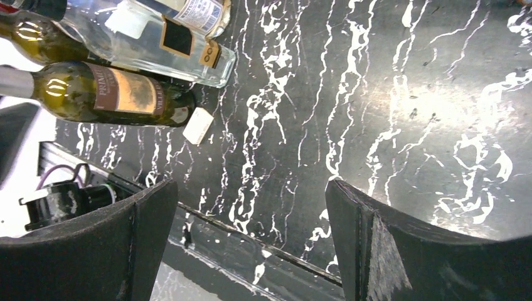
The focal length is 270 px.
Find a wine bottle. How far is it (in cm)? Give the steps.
Pixel: (87, 92)
Opposite edges: (94, 122), (99, 66)
Apparent span = sqrt((99 - 94)^2 + (122 - 66)^2) = 56 px
True span ≈ 6.9 cm
Depth = focal length * true span / apparent span = 270 * 6.9 / 56 = 33.3 cm
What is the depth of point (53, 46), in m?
0.328
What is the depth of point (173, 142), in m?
0.497
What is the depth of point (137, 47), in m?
0.288
